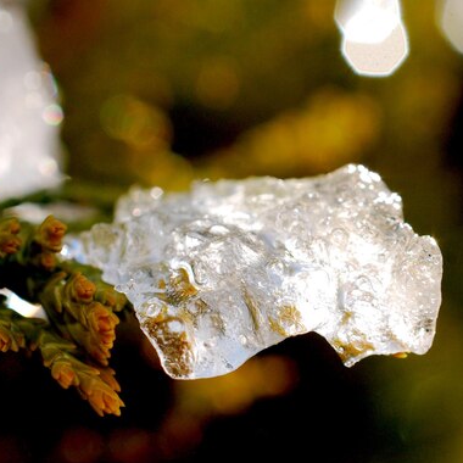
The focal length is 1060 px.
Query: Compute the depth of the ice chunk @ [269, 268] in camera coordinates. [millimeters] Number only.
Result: 107
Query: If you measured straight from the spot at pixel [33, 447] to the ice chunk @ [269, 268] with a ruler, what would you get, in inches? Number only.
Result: 2.1
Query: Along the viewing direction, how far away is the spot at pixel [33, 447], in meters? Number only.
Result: 0.141
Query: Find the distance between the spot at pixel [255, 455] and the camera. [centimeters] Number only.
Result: 15.9
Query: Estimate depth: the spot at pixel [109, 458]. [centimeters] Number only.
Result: 14.6
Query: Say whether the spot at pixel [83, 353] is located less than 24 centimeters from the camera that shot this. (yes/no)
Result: Yes
